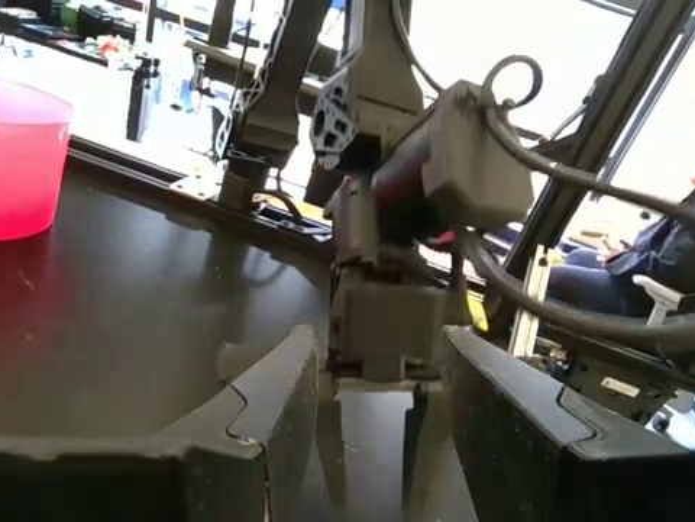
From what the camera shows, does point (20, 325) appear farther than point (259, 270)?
No

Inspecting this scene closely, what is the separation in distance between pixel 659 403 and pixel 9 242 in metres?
0.742

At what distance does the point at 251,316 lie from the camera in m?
0.431

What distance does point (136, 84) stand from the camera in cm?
193.3

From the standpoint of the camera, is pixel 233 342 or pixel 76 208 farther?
pixel 76 208

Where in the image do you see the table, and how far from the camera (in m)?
[145,319], 0.380 m

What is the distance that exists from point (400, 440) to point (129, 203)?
0.411 metres

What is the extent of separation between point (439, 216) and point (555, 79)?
3209 millimetres

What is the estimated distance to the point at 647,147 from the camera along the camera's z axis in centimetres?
271.6

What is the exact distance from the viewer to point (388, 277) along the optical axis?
26.2 centimetres

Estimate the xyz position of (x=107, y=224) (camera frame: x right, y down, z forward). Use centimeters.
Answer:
(-25.9, -4.0, 49.2)

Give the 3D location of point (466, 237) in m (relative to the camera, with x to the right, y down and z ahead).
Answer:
(0.055, -0.011, 0.222)

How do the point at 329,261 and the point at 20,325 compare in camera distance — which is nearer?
the point at 20,325

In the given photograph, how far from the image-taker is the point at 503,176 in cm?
21.9

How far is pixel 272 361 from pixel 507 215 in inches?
6.48

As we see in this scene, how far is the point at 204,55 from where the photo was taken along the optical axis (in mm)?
967

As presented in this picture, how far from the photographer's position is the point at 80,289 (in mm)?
387

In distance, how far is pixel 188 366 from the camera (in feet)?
1.154
